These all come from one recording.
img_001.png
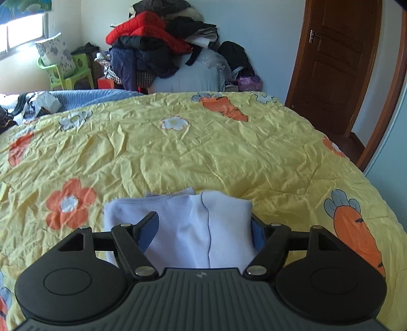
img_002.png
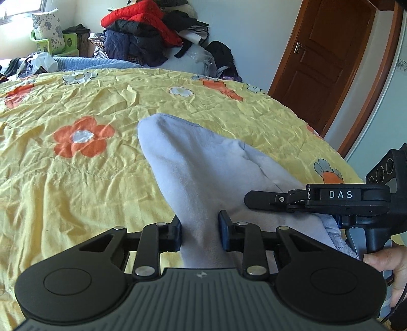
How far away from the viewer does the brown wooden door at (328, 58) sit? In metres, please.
1.41 meters
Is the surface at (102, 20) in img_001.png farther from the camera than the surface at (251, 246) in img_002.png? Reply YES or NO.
YES
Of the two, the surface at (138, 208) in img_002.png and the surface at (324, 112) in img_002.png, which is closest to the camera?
the surface at (138, 208) in img_002.png
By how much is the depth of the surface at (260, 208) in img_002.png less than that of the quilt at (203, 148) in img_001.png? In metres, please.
0.18 meters
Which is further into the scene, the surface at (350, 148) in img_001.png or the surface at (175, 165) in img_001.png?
the surface at (350, 148) in img_001.png
